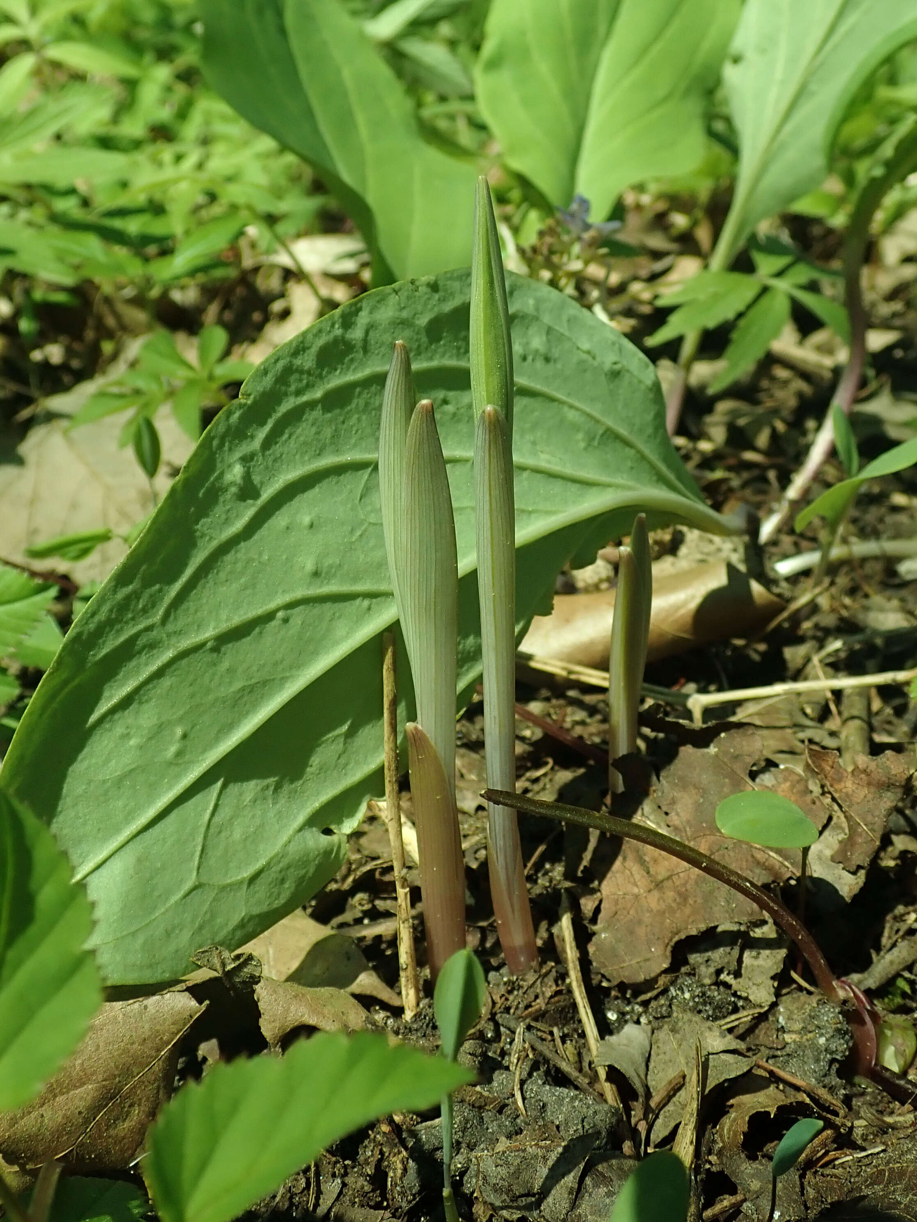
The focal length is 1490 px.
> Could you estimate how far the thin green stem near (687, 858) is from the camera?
0.227 metres.
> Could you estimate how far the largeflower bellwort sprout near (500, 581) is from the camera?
0.218 metres.
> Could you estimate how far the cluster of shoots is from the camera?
0.221 metres.
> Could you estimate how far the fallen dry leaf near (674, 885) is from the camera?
0.255 metres.
